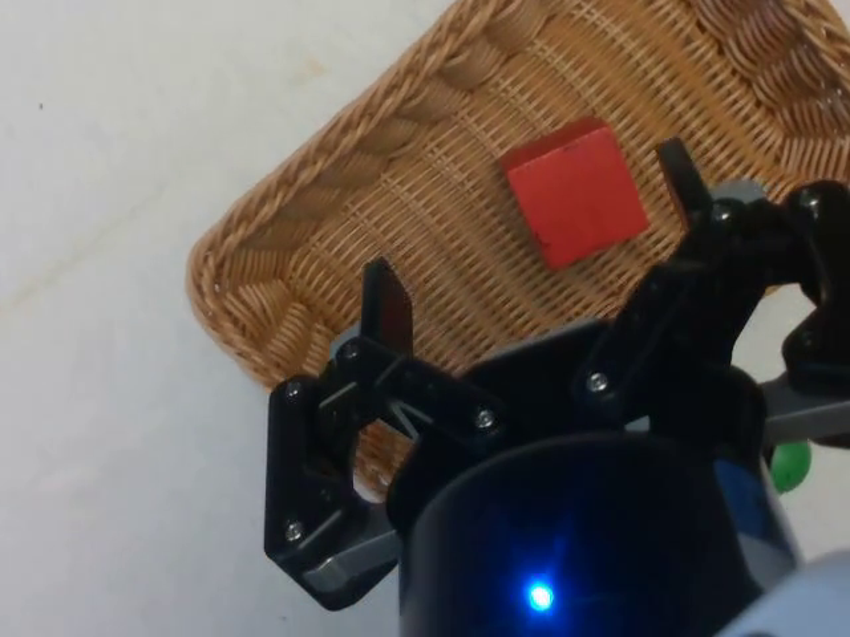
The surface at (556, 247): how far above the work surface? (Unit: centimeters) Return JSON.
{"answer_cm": 6.1}

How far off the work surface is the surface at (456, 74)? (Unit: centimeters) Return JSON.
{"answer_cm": 3.4}

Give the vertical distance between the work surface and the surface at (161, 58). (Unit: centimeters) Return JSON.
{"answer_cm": 0.0}

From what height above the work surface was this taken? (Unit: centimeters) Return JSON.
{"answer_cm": 42.2}

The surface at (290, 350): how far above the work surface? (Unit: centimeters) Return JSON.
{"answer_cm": 4.4}

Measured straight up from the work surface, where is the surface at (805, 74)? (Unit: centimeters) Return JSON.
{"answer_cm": 3.7}

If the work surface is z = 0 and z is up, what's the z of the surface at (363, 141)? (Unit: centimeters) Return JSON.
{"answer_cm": 4.8}

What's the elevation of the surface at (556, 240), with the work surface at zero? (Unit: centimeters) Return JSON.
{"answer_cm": 6.2}

